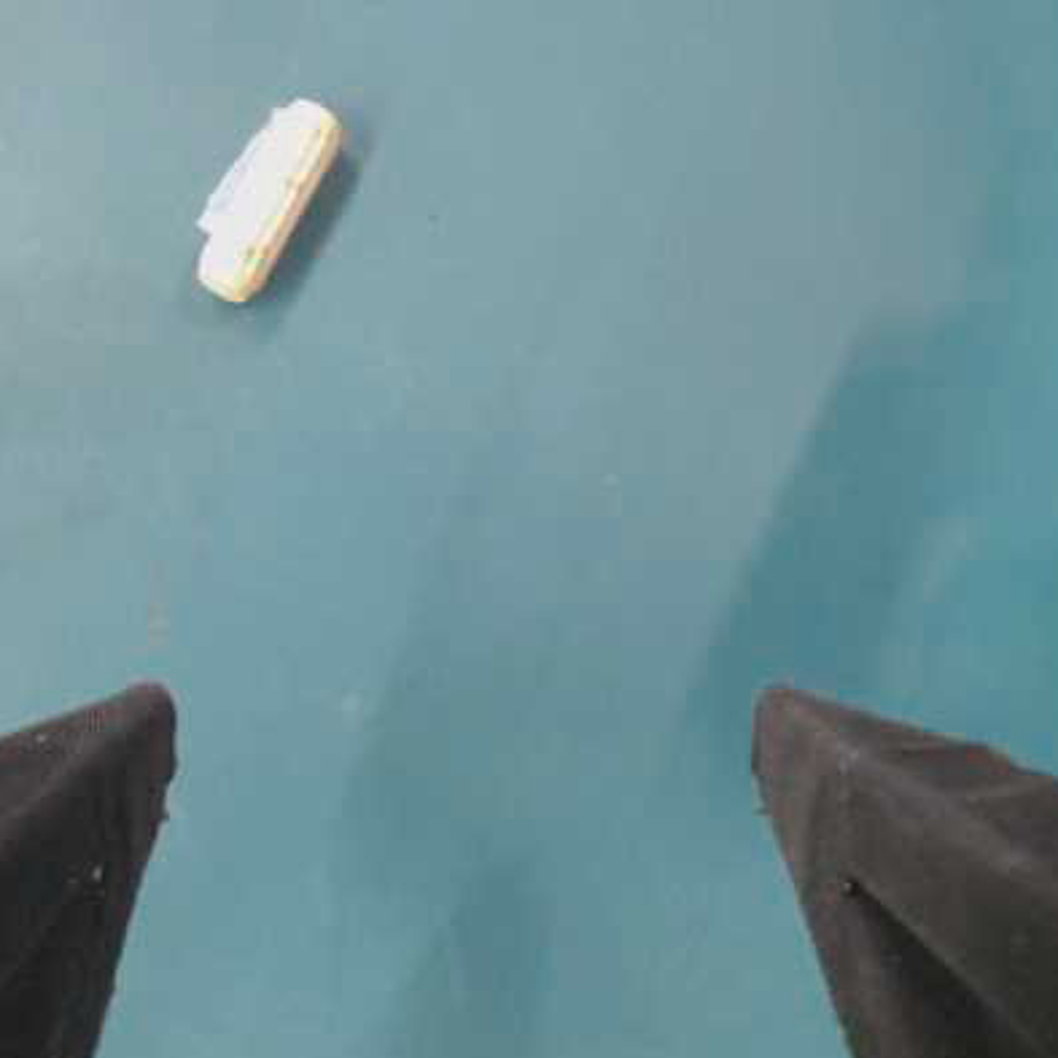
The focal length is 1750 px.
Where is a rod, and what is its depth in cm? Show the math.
Pixel: (265, 200)
Opposite edges: (208, 292), (316, 103)
Size in the image = √((316 - 208)² + (292 - 103)²) = 218 px
Physical size ≈ 2.5 cm
Depth = focal length × physical size / size in the image = 1750 × 2.5 / 218 = 20.1 cm
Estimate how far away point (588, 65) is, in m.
0.208
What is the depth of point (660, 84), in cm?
20.9
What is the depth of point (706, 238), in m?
0.208
